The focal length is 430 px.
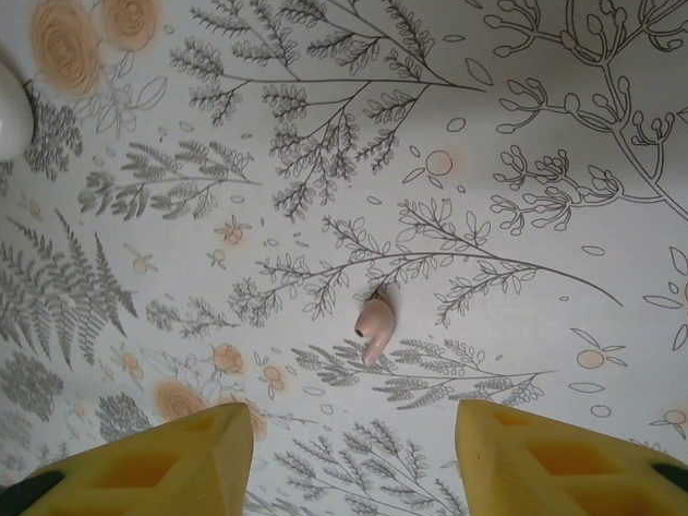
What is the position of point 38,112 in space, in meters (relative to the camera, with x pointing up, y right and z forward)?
(0.071, -0.149, 0.208)

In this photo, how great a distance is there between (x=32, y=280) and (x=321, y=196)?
0.206 m

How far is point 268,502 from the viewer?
25.1 centimetres

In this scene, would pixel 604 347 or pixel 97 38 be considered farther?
pixel 97 38

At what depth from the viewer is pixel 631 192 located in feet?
0.426

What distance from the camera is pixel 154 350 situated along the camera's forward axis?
0.239 meters

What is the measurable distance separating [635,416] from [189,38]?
221mm

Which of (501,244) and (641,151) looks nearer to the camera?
(641,151)

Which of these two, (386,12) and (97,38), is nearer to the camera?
(386,12)

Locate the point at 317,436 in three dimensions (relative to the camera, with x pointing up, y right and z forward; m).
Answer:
(-0.091, -0.013, 0.216)

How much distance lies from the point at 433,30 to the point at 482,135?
37 millimetres

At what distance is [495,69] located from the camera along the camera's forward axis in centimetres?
13.2

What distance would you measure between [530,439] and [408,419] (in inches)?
5.07

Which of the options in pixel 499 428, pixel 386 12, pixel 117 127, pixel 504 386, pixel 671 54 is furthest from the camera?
pixel 117 127

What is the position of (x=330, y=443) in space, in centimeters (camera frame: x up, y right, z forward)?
(-9.4, -0.7, 21.5)

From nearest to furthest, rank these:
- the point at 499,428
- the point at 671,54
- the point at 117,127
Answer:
1. the point at 499,428
2. the point at 671,54
3. the point at 117,127

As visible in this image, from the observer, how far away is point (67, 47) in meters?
0.188

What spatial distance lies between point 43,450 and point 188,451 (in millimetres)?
355

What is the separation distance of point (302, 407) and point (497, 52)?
175 millimetres

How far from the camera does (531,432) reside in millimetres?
72

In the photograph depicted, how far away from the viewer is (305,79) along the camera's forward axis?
0.155m

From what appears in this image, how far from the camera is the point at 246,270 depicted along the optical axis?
0.641 feet

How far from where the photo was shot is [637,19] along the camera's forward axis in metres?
0.115
